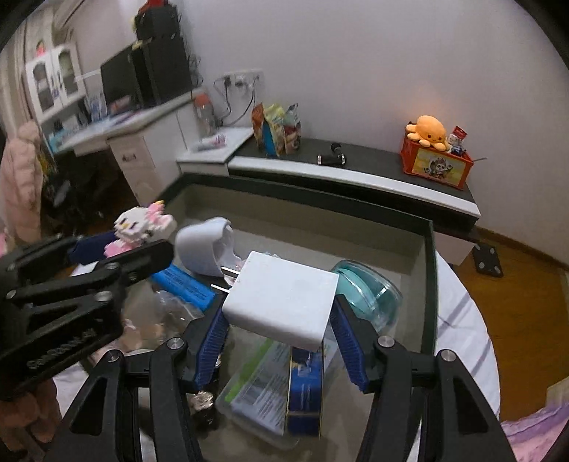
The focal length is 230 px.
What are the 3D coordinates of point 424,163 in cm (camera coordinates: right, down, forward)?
(60.6, -30.1, 81.5)

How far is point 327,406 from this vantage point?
0.124 m

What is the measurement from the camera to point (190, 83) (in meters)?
0.973

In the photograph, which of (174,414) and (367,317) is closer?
(174,414)

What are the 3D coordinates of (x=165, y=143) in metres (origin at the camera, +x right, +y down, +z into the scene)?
(-0.566, -0.428, 0.919)

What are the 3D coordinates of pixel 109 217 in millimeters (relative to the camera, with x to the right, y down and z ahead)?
(-1426, -130, 1438)

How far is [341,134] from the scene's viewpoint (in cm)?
106.3

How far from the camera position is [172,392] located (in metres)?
0.046

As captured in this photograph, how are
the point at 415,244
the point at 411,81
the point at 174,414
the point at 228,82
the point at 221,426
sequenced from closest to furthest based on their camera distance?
the point at 174,414 < the point at 221,426 < the point at 415,244 < the point at 411,81 < the point at 228,82

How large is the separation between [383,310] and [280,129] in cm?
93.9

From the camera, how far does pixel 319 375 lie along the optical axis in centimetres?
10.4

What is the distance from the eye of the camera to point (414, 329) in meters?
0.139

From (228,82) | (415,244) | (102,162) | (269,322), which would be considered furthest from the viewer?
(102,162)

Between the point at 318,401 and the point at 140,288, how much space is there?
203 millimetres

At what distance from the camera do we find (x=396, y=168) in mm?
915

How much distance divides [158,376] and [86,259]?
0.362ft

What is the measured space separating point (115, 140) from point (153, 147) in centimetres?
23.4

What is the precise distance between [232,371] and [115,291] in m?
0.114

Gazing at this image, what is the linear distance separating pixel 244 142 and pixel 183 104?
39.8cm

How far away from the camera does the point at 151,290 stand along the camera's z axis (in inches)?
7.81

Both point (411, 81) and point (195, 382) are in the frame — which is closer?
point (195, 382)

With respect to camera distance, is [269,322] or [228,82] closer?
[269,322]

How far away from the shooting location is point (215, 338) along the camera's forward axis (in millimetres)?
84
